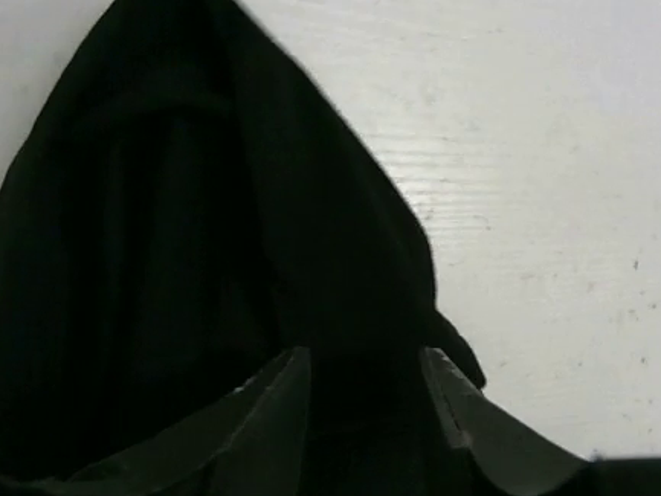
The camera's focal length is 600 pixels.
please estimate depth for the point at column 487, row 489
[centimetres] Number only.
5.7
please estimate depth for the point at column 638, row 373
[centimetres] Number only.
23.6
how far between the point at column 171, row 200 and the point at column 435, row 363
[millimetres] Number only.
87
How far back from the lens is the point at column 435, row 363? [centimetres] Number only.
12.3
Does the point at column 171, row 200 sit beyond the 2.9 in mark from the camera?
yes
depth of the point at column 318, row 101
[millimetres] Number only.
182
